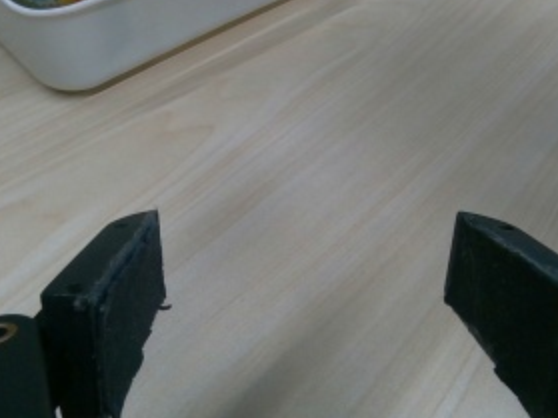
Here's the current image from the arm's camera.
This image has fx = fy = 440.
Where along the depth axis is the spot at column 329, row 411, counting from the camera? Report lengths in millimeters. Around 149 mm
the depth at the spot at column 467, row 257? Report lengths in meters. Around 0.092 m
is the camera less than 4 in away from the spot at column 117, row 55 No
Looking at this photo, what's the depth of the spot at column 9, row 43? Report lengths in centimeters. Around 20.3 cm
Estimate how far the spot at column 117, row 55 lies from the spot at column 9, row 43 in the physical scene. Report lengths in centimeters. Around 5.0 cm
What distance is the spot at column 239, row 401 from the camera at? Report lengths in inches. Around 5.8 in
